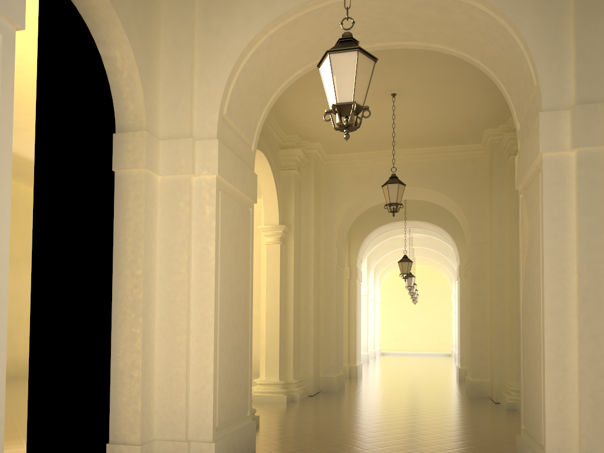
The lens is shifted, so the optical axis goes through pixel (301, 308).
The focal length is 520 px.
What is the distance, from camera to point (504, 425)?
9480 millimetres

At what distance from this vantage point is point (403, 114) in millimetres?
11634

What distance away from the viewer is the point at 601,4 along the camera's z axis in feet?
16.9

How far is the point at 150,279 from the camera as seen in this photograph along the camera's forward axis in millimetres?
6029

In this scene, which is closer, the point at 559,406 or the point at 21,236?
the point at 559,406

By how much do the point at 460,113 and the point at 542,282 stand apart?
7.54 meters

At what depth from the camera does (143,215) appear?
5912 millimetres

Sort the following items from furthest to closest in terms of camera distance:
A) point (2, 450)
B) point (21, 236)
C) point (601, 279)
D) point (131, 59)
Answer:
point (21, 236), point (131, 59), point (601, 279), point (2, 450)

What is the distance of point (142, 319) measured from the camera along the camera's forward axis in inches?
231

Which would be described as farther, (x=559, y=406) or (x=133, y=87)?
(x=133, y=87)

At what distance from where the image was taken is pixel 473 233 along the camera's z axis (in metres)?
13.6

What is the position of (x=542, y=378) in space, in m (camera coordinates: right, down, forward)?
(2.50, 0.72, 5.38)

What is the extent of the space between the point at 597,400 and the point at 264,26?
546 centimetres

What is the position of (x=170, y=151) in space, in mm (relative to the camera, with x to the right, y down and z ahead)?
(-1572, -1872, 6158)

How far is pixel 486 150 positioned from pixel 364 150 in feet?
10.4

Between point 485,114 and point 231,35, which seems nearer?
point 231,35

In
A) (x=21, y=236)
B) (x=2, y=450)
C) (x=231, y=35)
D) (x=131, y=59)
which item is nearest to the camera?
(x=2, y=450)

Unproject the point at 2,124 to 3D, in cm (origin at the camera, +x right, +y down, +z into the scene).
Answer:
(-176, -108, 304)

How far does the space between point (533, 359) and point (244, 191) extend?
13.8ft

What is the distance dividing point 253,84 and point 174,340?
11.4 ft

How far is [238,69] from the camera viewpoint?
6.33m

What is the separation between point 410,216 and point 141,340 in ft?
46.9

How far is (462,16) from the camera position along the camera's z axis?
6.03 meters
